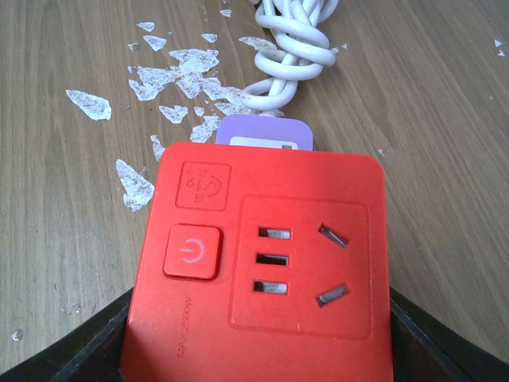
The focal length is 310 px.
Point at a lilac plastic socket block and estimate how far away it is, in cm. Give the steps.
Location: (239, 129)
Edge pixels: (218, 128), (311, 135)
Size in pixels = sqrt((311 - 218)^2 + (135 - 128)^2) = 93 px
Real size ≈ 4.8 cm
Distance = focal length * real size / size in pixels = 310 * 4.8 / 93 = 16.0 cm
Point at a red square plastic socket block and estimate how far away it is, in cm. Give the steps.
Location: (262, 286)
Edge pixels: (140, 262), (387, 262)
Size in pixels = 387 - 140 = 247 px
Real size ≈ 5.8 cm
Distance = focal length * real size / size in pixels = 310 * 5.8 / 247 = 7.3 cm
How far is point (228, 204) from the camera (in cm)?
7.8
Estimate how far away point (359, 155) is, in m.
0.082
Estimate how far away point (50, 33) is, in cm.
21.6
